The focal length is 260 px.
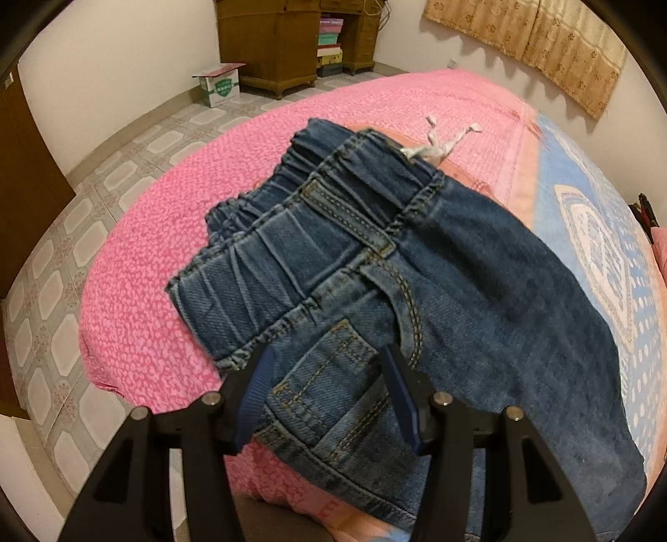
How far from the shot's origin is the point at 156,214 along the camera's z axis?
0.197 m

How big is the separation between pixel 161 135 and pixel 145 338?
4.895 feet

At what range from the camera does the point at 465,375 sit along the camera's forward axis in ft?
0.401

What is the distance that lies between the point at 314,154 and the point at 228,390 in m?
0.139

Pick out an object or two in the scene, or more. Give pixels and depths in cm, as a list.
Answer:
- dark blue denim pants (480, 292): 13.9 cm

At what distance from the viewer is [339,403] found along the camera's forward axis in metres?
0.123

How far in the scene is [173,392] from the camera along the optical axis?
144 mm

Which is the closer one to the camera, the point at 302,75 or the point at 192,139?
the point at 192,139

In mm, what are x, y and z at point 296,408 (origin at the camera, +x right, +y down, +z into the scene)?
(-15, 63, 120)

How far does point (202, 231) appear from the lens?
0.179m

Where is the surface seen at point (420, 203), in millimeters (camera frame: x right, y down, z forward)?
(55, -47, 135)

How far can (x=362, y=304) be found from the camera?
131mm

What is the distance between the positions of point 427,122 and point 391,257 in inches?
9.54

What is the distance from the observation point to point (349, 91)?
1.025 ft

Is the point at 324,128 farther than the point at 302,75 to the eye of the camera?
No

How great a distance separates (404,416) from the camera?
75mm

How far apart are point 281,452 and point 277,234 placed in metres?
0.118

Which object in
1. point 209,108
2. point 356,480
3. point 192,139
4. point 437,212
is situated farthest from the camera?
point 209,108
